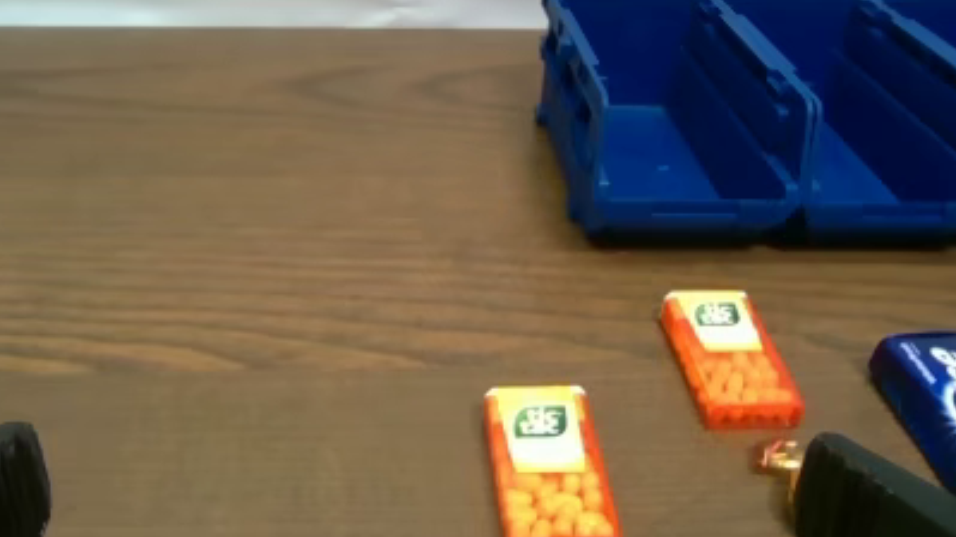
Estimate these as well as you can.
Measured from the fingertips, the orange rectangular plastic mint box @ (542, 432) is 7.7 inches away.
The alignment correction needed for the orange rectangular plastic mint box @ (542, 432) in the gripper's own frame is 1.6 inches right and 5.0 inches down.
